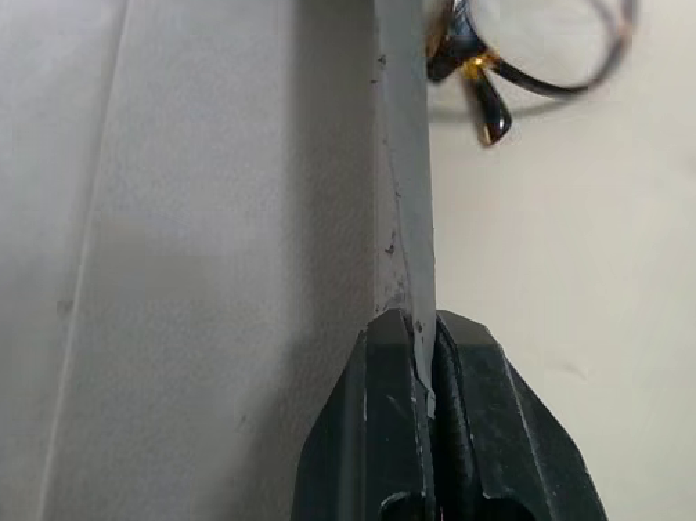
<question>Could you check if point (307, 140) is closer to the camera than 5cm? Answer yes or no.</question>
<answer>no</answer>
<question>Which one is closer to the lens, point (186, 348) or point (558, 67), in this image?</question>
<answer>point (186, 348)</answer>
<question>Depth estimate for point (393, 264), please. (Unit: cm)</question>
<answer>roughly 9.2cm</answer>
